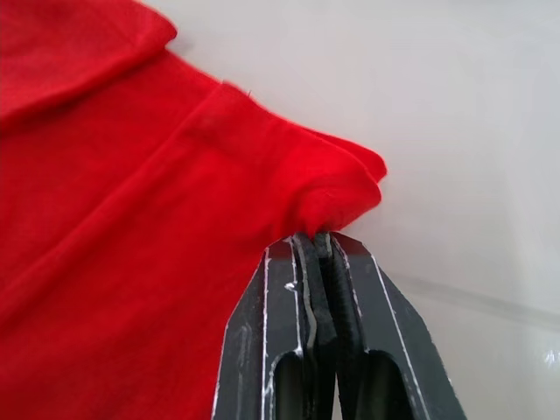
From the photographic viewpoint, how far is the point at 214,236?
0.373 ft

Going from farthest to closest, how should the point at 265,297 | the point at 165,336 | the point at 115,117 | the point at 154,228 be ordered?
the point at 115,117 → the point at 154,228 → the point at 165,336 → the point at 265,297

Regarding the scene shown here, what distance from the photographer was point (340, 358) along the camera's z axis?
0.061 m

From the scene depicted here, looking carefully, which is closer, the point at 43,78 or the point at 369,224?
the point at 369,224

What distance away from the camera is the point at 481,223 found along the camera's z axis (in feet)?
0.396

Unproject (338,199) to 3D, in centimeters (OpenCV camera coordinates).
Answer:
(1.8, -0.3, 10.5)

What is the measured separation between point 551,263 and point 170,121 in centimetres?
14.9

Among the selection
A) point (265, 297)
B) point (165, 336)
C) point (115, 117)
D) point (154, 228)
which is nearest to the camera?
point (265, 297)

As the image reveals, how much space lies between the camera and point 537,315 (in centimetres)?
10.6

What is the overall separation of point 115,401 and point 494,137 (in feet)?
0.540

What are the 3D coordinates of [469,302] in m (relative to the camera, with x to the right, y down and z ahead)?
(0.060, 0.029, 0.106)

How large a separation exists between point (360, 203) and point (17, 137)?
0.420ft

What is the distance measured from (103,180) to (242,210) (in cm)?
5.2

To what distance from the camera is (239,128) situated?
0.132 meters

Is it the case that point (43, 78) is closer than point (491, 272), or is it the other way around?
point (491, 272)

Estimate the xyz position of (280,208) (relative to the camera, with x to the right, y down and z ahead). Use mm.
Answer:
(1, 0, 113)

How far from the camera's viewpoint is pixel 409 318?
0.205ft

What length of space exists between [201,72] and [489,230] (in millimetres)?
130

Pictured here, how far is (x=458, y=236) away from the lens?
4.58 inches

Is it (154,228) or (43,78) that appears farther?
(43,78)

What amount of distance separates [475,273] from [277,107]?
90mm

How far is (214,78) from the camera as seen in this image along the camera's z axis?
14.2cm

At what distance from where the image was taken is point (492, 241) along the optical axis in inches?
4.63
